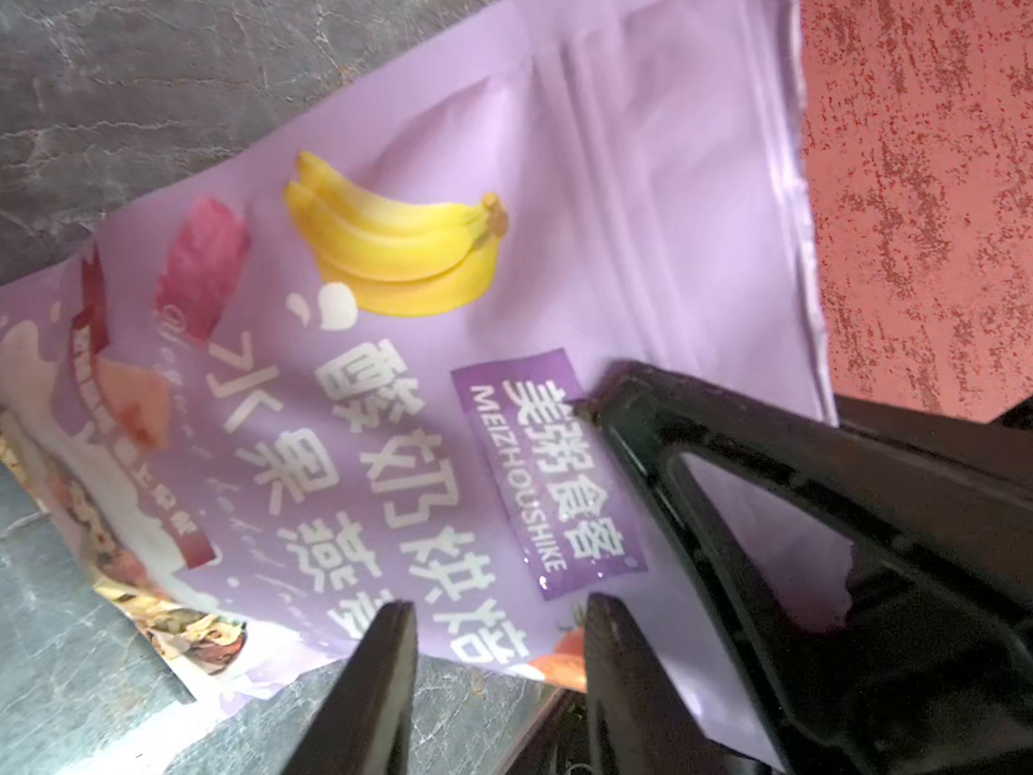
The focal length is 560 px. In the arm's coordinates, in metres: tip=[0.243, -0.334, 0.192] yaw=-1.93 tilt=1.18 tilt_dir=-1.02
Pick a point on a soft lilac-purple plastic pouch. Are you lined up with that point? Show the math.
Soft lilac-purple plastic pouch: pixel (487, 331)
Spot straight below the gripper: (216, 594)
Gap right in the image ≈ -0.005 m (measured parallel to the ground, though from here the point appears right of the landing spot)
Gap up in the image ≈ 0.048 m
Image right, in the arm's axes = (cos(yaw), sin(yaw)) = (cos(-1.93), sin(-1.93)) = (-0.352, -0.936)
Image up, in the arm's axes = (-sin(yaw), cos(yaw)) = (0.936, -0.352)
Move = gap right · image right + gap up · image up = -0.005 · (-0.352, -0.936) + 0.048 · (0.936, -0.352) = (0.047, -0.012) m
Goal = tip + move = (0.243, -0.334) + (0.047, -0.012) = (0.290, -0.346) m
Distance to move = √(0.047² + (-0.012)²) = 0.049 m
Lined up (within 0.02 m)? 0.049 ≥ 0.02, so no
